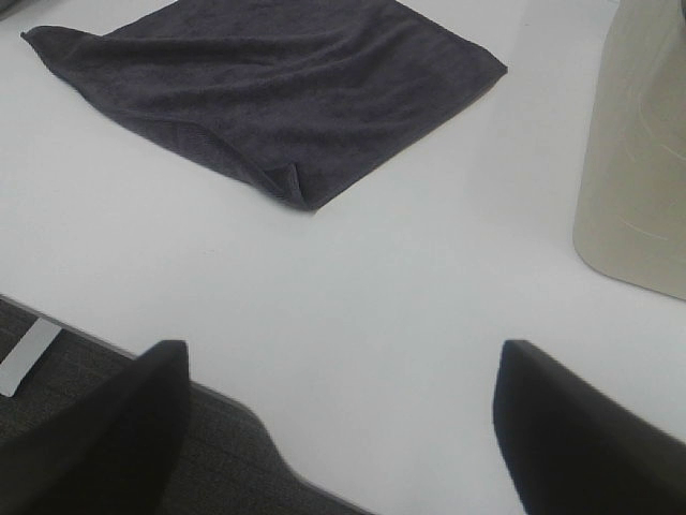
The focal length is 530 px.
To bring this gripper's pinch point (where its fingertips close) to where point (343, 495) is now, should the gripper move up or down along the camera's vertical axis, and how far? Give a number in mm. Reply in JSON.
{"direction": "down", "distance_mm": 118}

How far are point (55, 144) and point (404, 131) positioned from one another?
299 millimetres

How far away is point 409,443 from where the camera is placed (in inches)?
13.06

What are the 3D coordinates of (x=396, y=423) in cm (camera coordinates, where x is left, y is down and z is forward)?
(-3.3, 11.6, 33.8)

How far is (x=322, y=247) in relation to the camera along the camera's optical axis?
409mm

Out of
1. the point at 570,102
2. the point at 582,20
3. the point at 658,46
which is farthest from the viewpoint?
the point at 582,20

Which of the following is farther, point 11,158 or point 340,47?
point 340,47

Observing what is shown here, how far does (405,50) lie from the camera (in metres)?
0.545

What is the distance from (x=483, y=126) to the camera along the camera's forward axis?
487mm

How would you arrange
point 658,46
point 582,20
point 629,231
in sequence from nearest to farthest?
point 658,46
point 629,231
point 582,20

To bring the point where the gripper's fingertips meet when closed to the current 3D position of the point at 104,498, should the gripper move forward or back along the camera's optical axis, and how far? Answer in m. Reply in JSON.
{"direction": "back", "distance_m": 0.041}

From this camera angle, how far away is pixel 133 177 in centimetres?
44.0

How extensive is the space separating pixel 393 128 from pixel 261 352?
9.25 inches

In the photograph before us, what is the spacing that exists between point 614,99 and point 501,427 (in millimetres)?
366

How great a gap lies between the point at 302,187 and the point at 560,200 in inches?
8.31

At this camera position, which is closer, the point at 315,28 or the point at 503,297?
the point at 503,297

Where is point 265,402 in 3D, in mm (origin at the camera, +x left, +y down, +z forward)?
(50, 104, 343)

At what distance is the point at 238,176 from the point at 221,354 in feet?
0.498

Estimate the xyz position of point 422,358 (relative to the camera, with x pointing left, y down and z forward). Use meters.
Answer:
(-0.054, 0.081, 0.362)

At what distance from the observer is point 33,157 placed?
0.448 m

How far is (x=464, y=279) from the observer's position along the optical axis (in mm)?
398

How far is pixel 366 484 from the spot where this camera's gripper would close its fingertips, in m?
0.228

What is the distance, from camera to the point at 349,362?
1.179 ft

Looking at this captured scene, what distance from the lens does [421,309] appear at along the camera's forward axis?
383 millimetres

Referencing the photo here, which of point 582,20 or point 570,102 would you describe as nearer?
point 570,102

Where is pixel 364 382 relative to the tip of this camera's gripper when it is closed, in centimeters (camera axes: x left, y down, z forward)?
(-1.4, 6.3, 23.1)

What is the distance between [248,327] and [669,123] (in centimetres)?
28.1
